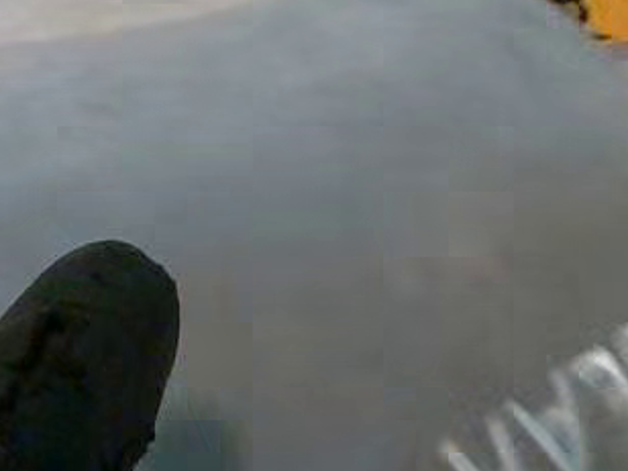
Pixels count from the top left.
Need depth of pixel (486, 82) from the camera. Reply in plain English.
The image puts pixel (486, 82) at a depth of 20.6 cm.
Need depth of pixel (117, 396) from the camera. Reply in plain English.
The image puts pixel (117, 396) at a depth of 8.1 cm.
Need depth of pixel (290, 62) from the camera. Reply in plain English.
The image puts pixel (290, 62) at a depth of 19.6 cm.
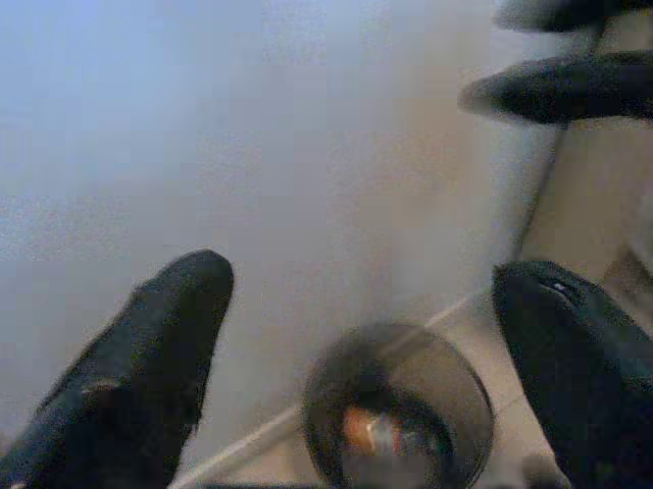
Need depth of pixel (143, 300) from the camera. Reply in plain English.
The image puts pixel (143, 300) at a depth of 7.5 cm.
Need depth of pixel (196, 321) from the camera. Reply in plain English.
The image puts pixel (196, 321) at a depth of 8.0 cm.
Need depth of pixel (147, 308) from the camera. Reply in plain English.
The image puts pixel (147, 308) at a depth of 7.3 cm.
